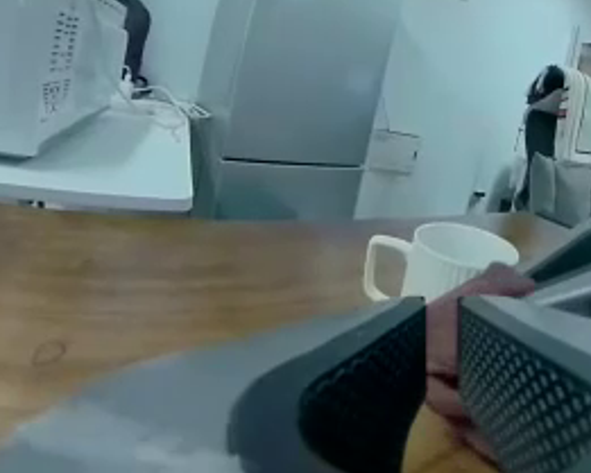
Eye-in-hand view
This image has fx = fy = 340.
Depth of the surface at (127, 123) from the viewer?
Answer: About 78.4 centimeters.
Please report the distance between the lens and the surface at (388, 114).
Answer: I'd estimate 140.7 centimeters.
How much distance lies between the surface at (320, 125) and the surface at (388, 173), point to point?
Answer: About 62.9 centimeters apart.
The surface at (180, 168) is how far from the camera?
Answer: I'd estimate 58.5 centimeters.
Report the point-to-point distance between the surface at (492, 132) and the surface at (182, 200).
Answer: It comes to 188.2 centimeters.
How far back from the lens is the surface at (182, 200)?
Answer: The surface at (182, 200) sits about 47.9 centimeters away.
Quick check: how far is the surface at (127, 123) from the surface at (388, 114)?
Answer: My estimate is 104.2 centimeters.
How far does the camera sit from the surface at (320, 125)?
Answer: Close to 101.7 centimeters.
